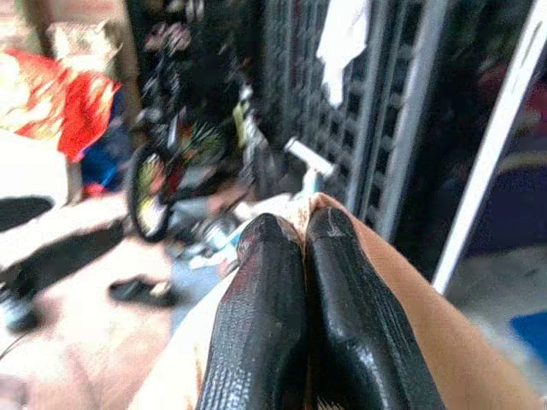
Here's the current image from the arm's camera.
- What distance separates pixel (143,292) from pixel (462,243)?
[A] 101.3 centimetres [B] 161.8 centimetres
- [A]
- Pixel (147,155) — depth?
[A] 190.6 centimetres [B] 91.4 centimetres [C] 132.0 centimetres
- [C]
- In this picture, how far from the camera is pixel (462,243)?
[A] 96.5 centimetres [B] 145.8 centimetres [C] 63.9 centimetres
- [A]
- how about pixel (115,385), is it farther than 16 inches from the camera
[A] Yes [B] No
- [A]
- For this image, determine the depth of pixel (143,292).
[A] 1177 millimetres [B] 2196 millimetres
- [A]
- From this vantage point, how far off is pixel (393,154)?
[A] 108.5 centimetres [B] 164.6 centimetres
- [A]
